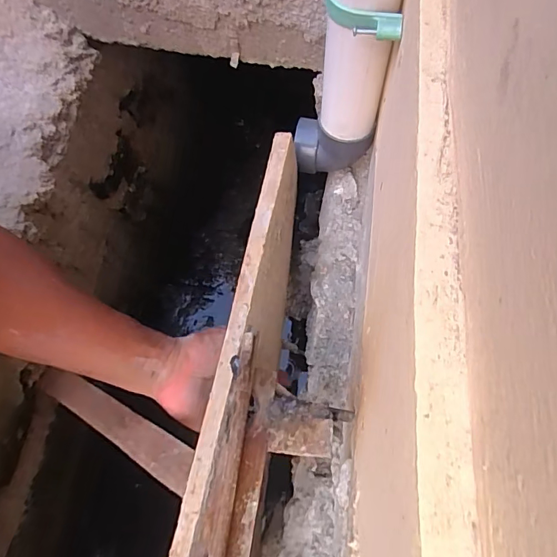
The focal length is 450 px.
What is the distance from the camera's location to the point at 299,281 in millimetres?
563

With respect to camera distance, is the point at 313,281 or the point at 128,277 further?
the point at 128,277

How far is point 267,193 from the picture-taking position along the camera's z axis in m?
0.425

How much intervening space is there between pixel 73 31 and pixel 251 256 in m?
0.371

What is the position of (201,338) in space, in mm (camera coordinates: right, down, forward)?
(-72, 54, 466)

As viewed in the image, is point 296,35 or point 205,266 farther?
point 205,266

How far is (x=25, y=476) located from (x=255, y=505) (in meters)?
0.373

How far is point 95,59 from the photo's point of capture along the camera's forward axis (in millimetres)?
551

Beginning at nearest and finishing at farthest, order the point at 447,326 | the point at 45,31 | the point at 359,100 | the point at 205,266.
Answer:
1. the point at 447,326
2. the point at 359,100
3. the point at 45,31
4. the point at 205,266

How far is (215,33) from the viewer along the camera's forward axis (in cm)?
48.5

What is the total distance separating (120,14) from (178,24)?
2.62 inches

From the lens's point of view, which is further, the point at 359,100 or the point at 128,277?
the point at 128,277

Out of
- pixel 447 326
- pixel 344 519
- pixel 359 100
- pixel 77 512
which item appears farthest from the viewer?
pixel 77 512

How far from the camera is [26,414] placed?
0.565 metres

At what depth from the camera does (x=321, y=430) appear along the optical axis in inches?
13.20

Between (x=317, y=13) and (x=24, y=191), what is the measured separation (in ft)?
1.182

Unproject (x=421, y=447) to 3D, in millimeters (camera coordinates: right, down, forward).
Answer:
(47, 54, 151)

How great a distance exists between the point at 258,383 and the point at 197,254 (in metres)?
0.532

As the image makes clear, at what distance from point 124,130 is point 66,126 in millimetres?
138

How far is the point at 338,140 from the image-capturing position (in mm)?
458

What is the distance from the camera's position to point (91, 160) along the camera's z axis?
0.594 m

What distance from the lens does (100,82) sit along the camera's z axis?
0.583 m

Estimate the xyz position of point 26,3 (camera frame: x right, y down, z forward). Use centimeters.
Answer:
(-28.5, -31.5, 50.0)
